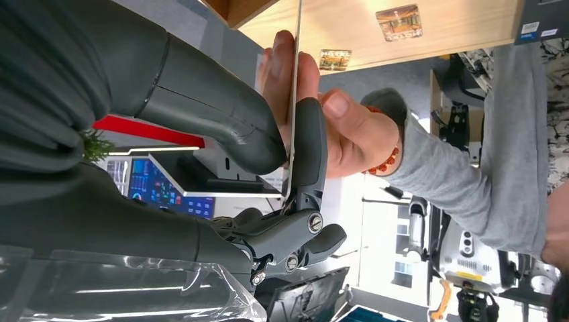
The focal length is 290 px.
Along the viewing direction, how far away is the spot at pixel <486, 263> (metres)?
1.467 metres
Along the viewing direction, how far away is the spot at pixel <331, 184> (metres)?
5.617 metres
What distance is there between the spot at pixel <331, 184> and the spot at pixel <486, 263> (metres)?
4.153 metres
